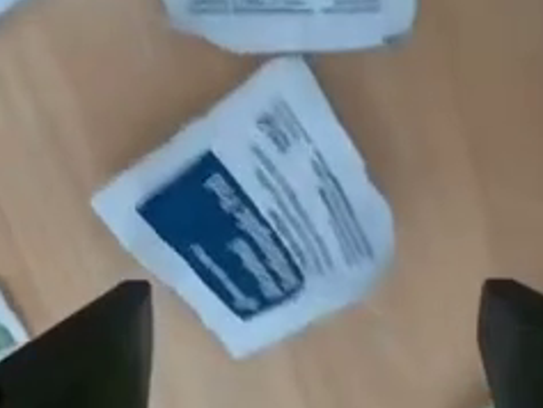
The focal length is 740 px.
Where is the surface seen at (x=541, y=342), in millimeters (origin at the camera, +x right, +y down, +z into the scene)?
(31, 16, 88)

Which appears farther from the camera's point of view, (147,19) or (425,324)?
(425,324)

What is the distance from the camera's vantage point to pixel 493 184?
0.145 meters

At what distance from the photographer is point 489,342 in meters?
0.105

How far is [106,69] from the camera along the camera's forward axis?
5.48 inches

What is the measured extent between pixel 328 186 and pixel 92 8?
56 millimetres

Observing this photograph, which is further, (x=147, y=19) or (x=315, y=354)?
(x=315, y=354)

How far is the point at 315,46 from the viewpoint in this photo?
0.135 metres

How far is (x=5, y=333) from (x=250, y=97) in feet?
0.245

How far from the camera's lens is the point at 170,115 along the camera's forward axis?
142mm

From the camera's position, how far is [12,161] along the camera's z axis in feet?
0.480

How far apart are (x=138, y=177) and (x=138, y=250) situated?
0.016m

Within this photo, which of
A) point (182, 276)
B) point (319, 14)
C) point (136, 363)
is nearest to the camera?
point (136, 363)

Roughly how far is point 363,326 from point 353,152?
3.8cm

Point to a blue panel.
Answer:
(250, 205)

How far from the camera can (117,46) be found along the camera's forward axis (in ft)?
0.451

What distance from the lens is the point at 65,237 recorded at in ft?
0.498

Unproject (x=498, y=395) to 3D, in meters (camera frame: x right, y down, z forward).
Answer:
(0.031, 0.026, 0.102)
